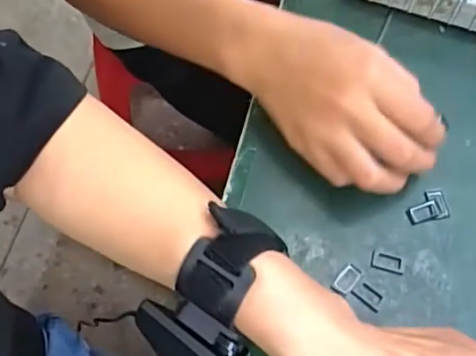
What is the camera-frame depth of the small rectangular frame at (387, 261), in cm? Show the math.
Edge pixels: (370, 259), (404, 269)
Physical span parallel to the image plane ≈ 2.2 cm
Apparent span = √((404 - 370)² + (269 - 259)²) = 35 px
Focal length ≈ 540 px
Distance = focal length · physical span / apparent span = 540 · 2.2 / 35 = 33.9 cm
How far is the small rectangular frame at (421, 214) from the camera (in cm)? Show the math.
Edge pixels: (407, 217), (438, 209)
Physical span parallel to the image plane ≈ 2.1 cm
Apparent span = √((438 - 407)² + (217 - 209)²) = 32 px
Distance = focal length · physical span / apparent span = 540 · 2.1 / 32 = 35.4 cm
